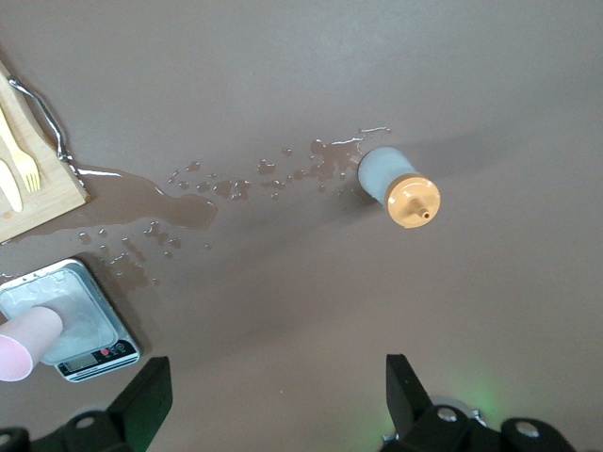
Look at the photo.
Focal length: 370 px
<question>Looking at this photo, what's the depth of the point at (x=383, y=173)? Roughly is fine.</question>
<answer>0.42 m</answer>
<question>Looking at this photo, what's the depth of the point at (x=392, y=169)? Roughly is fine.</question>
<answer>0.41 m</answer>
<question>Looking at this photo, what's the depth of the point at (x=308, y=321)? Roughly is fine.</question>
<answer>0.60 m</answer>
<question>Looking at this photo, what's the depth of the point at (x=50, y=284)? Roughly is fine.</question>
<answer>0.53 m</answer>
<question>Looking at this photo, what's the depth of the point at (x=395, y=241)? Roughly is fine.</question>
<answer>0.55 m</answer>
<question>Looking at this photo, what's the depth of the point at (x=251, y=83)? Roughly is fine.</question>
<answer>0.48 m</answer>
